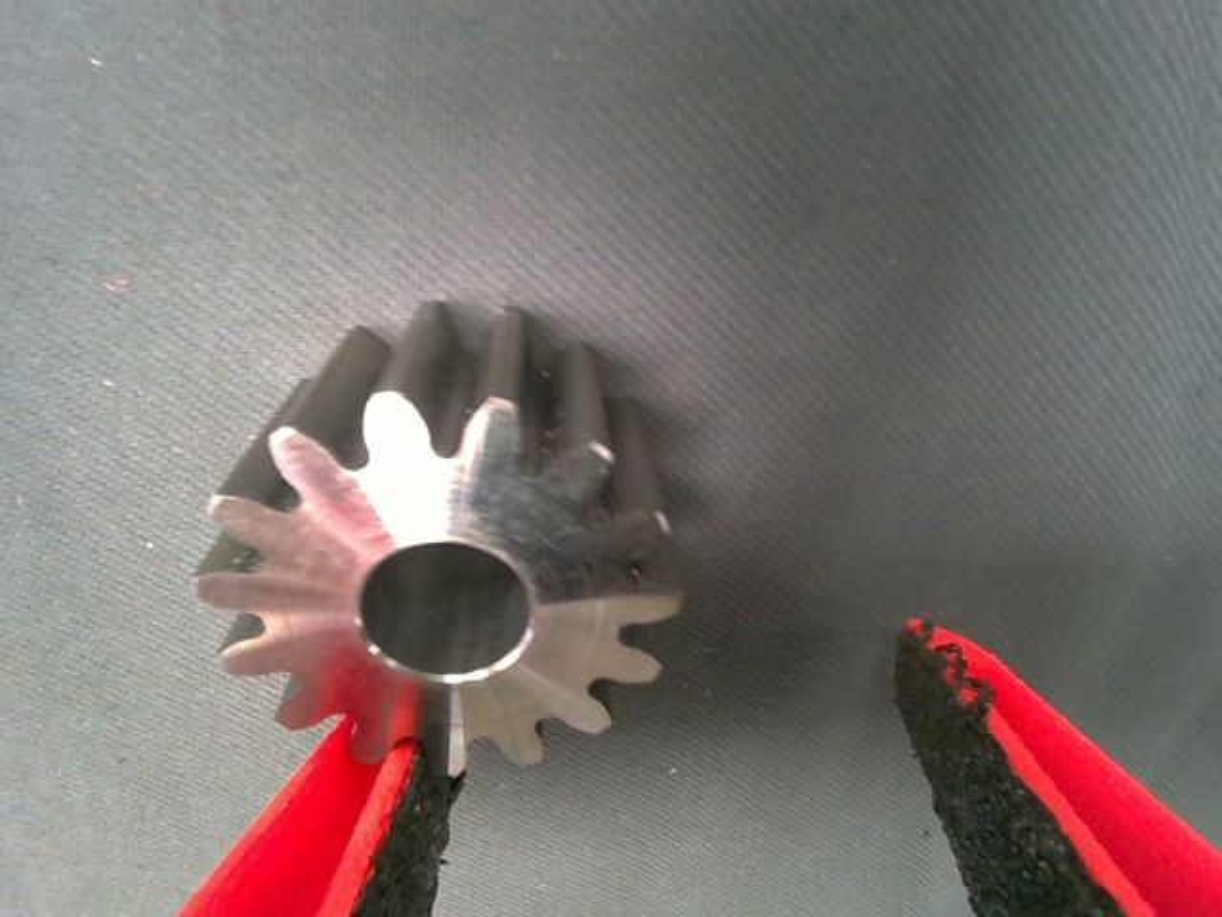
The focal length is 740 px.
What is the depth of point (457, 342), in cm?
7.8
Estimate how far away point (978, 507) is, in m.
0.097
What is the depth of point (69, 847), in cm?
10.9
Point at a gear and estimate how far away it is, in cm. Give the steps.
Location: (409, 631)
Opposite edges: (279, 707), (637, 420)
Span in the image = √((637 - 279)² + (707 - 420)²) = 459 px
Actual span ≈ 4.6 cm
Depth = focal length · actual span / span in the image = 740 · 4.6 / 459 = 7.4 cm
